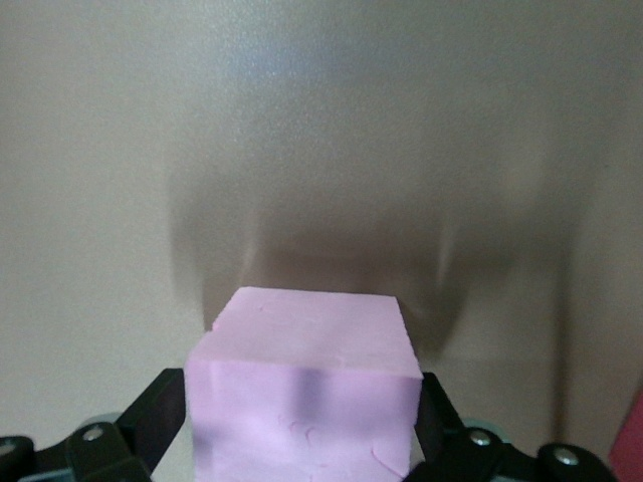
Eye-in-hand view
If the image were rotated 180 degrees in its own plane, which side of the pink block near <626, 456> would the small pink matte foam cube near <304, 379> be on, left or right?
Right
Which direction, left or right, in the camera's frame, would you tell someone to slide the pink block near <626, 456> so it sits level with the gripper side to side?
Left
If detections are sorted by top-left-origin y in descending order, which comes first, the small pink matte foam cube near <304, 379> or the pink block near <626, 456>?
The pink block
